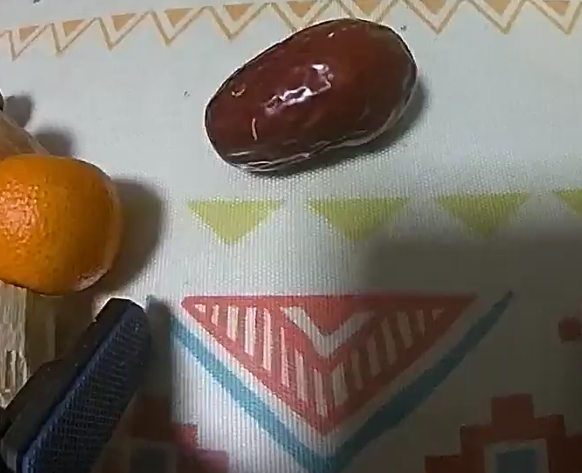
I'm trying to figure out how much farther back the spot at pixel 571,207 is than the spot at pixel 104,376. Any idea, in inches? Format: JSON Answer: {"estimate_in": 0.9}
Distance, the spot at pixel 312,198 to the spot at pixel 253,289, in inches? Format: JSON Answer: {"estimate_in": 1.1}
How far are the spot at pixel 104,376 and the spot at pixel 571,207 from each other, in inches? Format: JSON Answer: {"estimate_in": 4.5}
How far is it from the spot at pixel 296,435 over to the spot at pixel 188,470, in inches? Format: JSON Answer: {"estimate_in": 1.0}
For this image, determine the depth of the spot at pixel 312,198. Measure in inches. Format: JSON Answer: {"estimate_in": 5.2}
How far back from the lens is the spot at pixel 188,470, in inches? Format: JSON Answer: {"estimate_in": 4.4}
